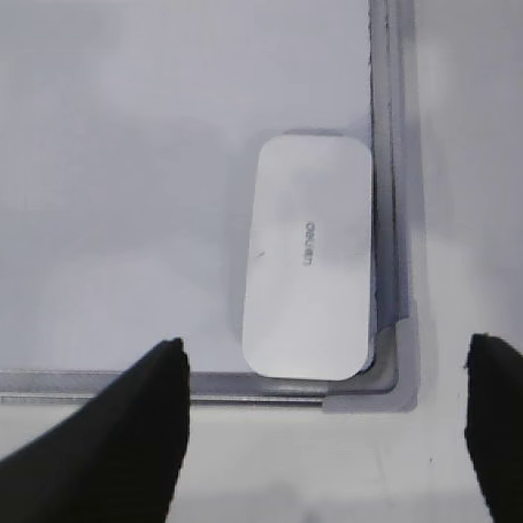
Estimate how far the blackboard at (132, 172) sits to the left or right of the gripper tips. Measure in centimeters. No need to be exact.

left: 11

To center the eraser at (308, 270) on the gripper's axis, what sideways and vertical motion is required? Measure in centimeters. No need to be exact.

left: 1 / down: 5

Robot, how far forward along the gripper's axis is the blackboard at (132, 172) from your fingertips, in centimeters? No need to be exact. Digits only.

23

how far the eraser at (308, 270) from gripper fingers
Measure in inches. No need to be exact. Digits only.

6

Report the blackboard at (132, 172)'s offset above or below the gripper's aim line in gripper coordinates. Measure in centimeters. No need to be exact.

down: 2

